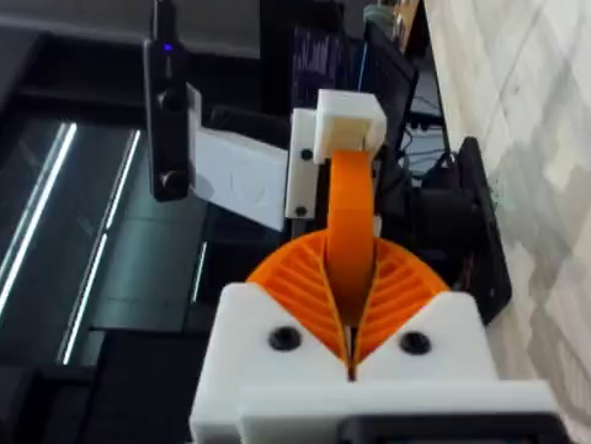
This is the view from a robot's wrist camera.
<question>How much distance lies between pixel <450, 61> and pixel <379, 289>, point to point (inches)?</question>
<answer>21.2 inches.</answer>
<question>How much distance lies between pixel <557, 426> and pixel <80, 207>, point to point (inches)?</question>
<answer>132.5 inches.</answer>
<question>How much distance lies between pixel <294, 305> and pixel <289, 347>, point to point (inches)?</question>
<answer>1.0 inches.</answer>
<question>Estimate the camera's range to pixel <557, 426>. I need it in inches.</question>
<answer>3.8 inches.</answer>
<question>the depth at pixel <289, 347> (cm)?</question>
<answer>13.6 centimeters.</answer>
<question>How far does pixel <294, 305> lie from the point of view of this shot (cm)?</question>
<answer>15.9 centimeters.</answer>
